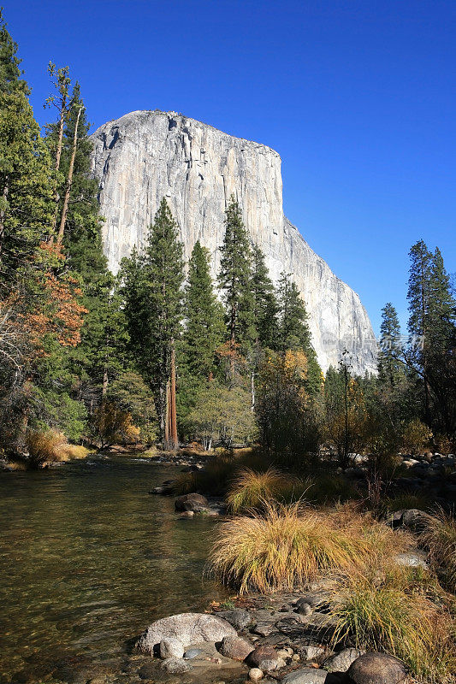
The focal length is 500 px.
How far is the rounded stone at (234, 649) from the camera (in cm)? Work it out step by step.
Edge pixels: (219, 649), (254, 648)
Physical size ≈ 28.3 cm
Size in pixels = √((254 - 219)² + (649 - 648)²) = 35 px
Depth = focal length · physical size / size in pixels = 500 · 28.3 / 35 = 404.3 cm
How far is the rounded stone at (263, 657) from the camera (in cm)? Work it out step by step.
Edge pixels: (245, 661), (284, 661)
Physical size ≈ 30.2 cm
Size in pixels = 284 - 245 = 39 px
Depth = focal length · physical size / size in pixels = 500 · 30.2 / 39 = 387.2 cm
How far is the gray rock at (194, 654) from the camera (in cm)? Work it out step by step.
Edge pixels: (183, 655), (202, 652)
Physical size ≈ 15.4 cm
Size in pixels = √((202 - 183)² + (655 - 652)²) = 19 px
Depth = focal length · physical size / size in pixels = 500 · 15.4 / 19 = 405.3 cm
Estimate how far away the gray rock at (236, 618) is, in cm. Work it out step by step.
Edge pixels: (221, 610), (245, 628)
Physical size ≈ 27.9 cm
Size in pixels = √((245 - 221)² + (628 - 610)²) = 30 px
Depth = focal length · physical size / size in pixels = 500 · 27.9 / 30 = 465.0 cm
